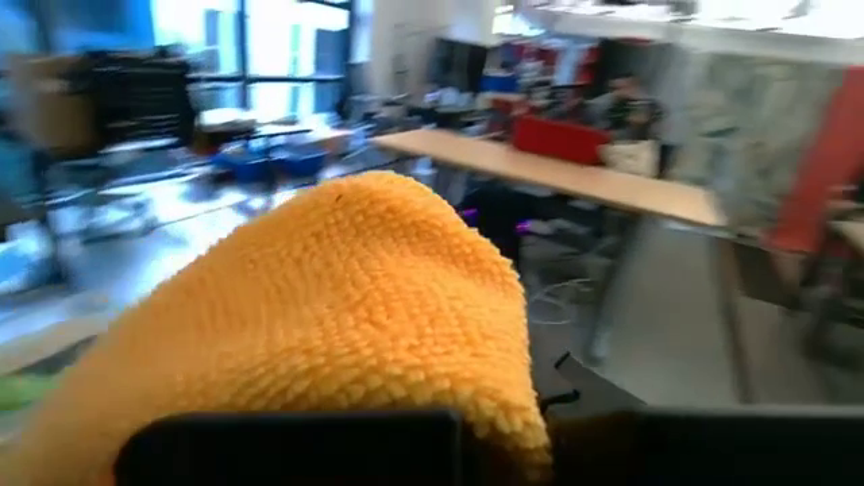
### Checking alignment with the cloth at (338, 311): does the arm go left or right? If something is missing from the image, reply "missing".
left

